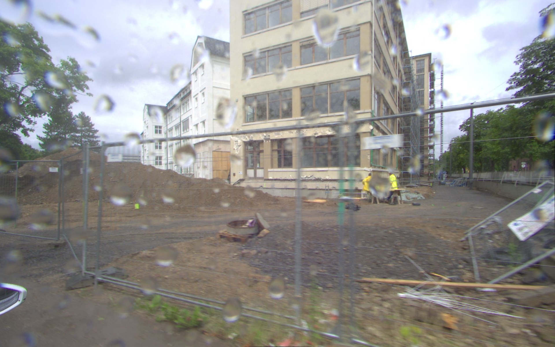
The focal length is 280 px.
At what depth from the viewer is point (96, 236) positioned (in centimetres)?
745

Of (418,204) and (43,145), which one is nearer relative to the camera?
(418,204)

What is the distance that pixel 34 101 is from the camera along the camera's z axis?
15.4m

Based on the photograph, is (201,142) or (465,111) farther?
(201,142)

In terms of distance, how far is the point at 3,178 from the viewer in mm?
20289

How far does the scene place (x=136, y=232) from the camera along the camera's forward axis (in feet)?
27.1

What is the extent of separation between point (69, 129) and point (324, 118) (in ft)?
227

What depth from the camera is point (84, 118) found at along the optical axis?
229ft

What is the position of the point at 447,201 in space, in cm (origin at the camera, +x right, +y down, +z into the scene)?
(1025, 136, 1722)

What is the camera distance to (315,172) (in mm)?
23652

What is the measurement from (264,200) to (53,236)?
10.6 metres

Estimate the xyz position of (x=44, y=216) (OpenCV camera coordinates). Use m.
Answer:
(-8.53, 1.34, 10.37)

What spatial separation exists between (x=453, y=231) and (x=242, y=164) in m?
21.2

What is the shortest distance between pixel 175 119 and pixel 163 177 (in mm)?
53521

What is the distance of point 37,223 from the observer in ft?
29.7

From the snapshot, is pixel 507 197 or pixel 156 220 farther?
pixel 507 197

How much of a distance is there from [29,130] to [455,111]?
26.4 meters

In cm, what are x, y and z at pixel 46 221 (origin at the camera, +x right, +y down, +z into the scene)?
(-777, 139, 953)

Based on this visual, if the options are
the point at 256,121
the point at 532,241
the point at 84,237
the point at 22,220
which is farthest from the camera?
the point at 256,121

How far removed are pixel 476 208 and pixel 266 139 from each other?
17.0 metres

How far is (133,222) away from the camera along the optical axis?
32.4 ft

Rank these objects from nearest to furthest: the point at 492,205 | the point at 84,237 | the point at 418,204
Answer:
the point at 84,237
the point at 418,204
the point at 492,205

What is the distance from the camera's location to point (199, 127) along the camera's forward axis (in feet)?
136
